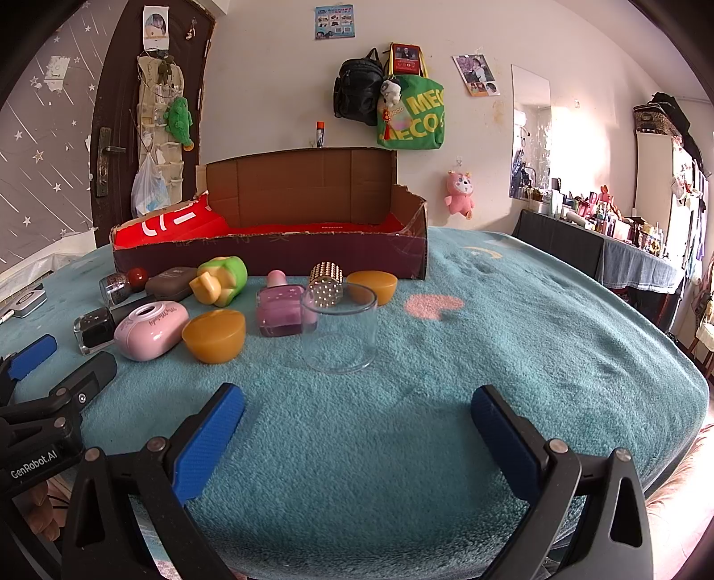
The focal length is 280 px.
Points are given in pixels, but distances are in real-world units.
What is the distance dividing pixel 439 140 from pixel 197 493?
4.534 ft

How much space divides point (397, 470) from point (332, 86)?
150.8 cm

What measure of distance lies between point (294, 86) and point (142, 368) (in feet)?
4.86

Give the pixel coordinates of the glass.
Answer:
(339, 330)

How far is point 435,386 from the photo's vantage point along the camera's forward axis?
0.12m

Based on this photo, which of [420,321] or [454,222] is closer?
[420,321]

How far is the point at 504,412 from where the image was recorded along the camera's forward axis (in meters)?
0.08

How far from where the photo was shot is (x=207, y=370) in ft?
0.41

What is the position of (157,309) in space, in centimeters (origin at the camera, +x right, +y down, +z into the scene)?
(-11.8, 0.0, 13.1)

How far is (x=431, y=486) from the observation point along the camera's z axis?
0.244 feet

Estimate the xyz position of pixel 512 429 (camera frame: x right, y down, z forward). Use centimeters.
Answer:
(5.0, 3.9, 7.2)

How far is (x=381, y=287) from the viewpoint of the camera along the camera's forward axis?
0.19 m

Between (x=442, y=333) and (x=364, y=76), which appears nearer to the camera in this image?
(x=442, y=333)

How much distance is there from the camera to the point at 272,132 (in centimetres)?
113.0

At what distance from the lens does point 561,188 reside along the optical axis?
47.05 inches

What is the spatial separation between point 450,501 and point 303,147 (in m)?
1.45

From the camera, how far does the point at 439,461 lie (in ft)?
0.27

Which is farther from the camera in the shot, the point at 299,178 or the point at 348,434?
the point at 299,178

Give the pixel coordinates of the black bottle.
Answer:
[96,328]
